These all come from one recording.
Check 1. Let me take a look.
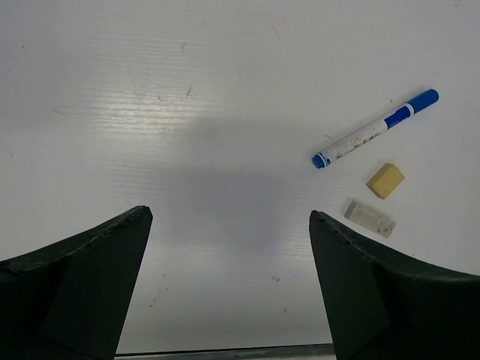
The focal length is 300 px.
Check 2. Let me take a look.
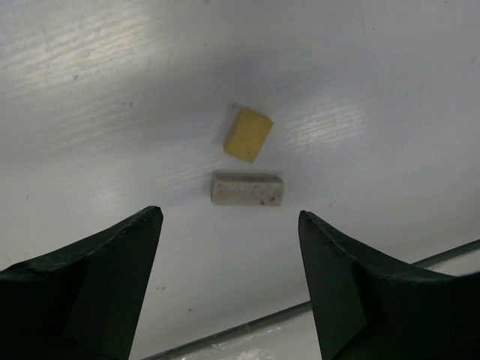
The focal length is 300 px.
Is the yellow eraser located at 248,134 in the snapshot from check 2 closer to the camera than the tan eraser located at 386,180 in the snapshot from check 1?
Yes.
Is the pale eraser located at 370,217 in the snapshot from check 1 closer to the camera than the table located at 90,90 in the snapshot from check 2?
No.
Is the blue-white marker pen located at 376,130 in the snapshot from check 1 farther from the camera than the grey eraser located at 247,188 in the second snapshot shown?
Yes.
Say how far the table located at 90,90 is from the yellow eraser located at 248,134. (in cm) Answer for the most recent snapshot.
10.1 centimeters.
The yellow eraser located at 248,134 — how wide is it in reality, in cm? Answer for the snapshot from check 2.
2.5 centimeters.
